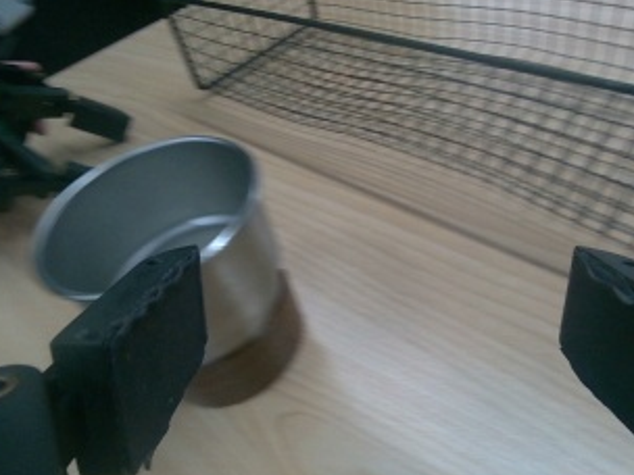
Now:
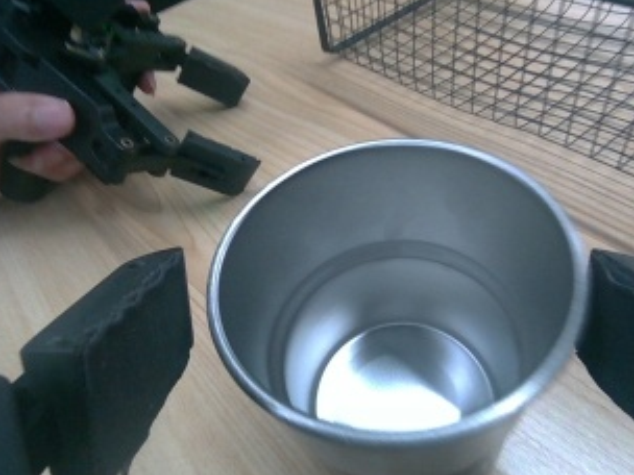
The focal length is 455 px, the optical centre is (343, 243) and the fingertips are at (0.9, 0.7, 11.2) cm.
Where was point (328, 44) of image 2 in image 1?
[200, 83]
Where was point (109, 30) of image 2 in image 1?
out of view
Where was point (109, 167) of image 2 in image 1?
[1, 196]
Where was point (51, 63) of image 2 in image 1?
out of view
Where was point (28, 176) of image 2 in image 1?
out of view
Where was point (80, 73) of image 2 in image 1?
out of view
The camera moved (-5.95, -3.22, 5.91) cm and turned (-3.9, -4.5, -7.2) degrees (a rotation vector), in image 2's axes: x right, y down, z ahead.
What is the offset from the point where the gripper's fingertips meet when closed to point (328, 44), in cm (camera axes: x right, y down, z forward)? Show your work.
In image 1: (200, 83)
Lens distortion: small
Without the rotation = (200, 83) rotated by (3.9, 4.5, 7.2) degrees = (258, 36)
Disparity in x = 258 − 328 = -70 px
Pixels from centre = 258 − 343 = -85 px
Depth = (focal length × move right − pixels from centre × move ahead) ÷ disparity = (455 × (-5.95) − (-85) × 5.91) ÷ (-70) = (-2707.25 − (-502.35)) ÷ (-70) = -2204.9 ÷ (-70) = 31.5 cm
Right of the camera = (x − centre x) × depth ÷ focal length = (328 − 343) × 31.5 ÷ 455 = -1.0 cm
Down from the camera = (y − centre y) × depth ÷ focal length = (44 − 243) × 31.5 ÷ 455 = -13.8 cm
Offset = (right, down, depth) − fingertips = (-1.0, -13.8, 31.5) − (0.9, 0.7, 11.2) = (-1.9, -14.5, 20.3) cm
Between the fingers? no
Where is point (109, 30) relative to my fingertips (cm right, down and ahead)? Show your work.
In image 1: out of view, so can't triangulate
Depth ≈ 22.0 cm
Right of the camera = (x − centre x) × depth ÷ focal length = (109 − 343) × 22.0 ÷ 455 = -11.3 cm
Down from the camera = (y − centre y) × depth ÷ focal length = (30 − 243) × 22.0 ÷ 455 = -10.3 cm
Offset = (right, down, depth) − fingertips = (-11.3, -10.3, 22.0) − (0.9, 0.7, 11.2) = (-12.2, -11.0, 10.8) cm
Between the fingers? no
